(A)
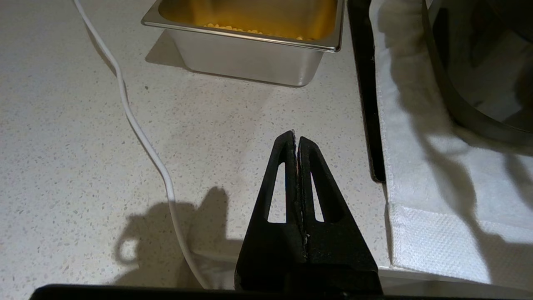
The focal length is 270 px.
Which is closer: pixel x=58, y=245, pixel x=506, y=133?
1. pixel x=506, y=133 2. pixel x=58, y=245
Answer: 2
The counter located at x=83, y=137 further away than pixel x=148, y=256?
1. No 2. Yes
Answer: 2
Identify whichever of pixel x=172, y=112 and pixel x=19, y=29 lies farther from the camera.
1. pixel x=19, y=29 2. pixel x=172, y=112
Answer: 1
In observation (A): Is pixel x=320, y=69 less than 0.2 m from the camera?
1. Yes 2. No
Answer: 2
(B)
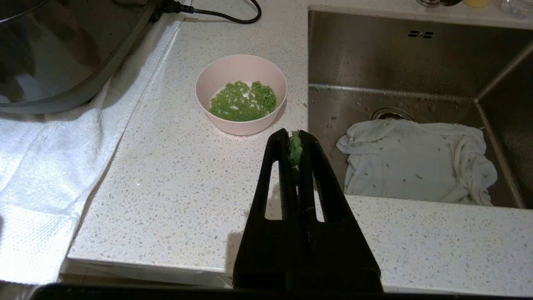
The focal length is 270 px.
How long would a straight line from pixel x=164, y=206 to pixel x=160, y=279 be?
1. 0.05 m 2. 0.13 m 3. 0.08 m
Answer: 3
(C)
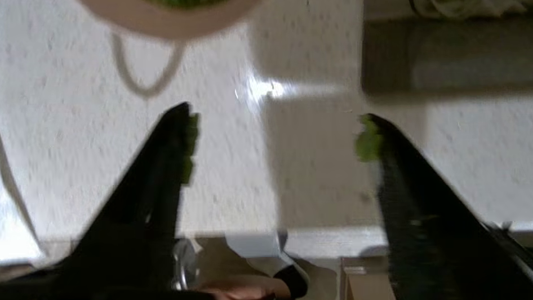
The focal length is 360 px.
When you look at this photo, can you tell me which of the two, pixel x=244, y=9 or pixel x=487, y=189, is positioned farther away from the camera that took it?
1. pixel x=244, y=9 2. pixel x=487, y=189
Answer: 2
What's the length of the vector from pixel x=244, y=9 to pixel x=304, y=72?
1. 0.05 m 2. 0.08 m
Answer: 1
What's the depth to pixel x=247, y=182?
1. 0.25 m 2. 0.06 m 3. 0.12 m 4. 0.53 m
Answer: 1
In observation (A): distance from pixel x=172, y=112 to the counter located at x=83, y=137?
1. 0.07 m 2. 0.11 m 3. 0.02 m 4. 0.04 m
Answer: 2
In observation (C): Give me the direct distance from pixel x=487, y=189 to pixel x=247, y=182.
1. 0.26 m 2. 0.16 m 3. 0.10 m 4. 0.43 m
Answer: 2
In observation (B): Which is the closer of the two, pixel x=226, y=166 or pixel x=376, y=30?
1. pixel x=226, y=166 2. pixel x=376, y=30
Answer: 1
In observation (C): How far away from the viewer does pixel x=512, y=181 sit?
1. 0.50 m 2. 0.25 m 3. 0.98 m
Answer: 2
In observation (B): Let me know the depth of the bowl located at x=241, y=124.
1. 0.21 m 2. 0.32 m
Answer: 2
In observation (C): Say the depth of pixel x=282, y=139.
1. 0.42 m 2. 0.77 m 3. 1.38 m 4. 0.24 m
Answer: 4
